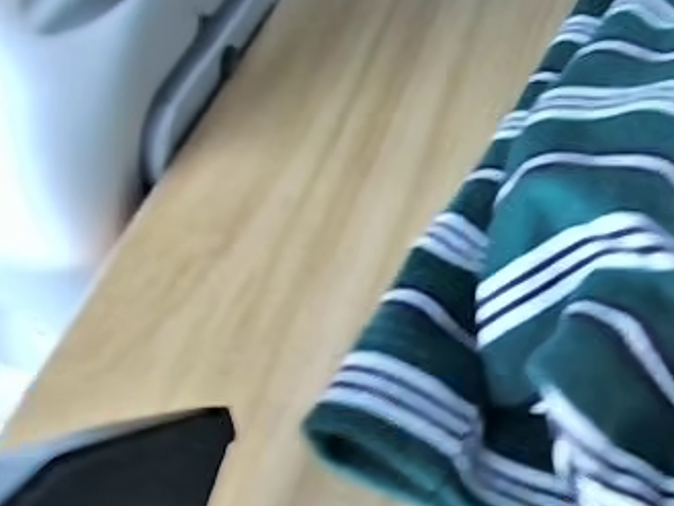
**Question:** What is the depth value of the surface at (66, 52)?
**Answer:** 11.8 centimeters.

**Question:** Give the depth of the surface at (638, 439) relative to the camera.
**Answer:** 9.3 centimeters.

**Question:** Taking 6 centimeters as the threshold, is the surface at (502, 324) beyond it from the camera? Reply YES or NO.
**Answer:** YES.

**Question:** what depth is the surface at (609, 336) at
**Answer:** 9.7 centimeters.

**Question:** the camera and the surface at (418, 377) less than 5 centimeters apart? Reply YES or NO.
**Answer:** NO.

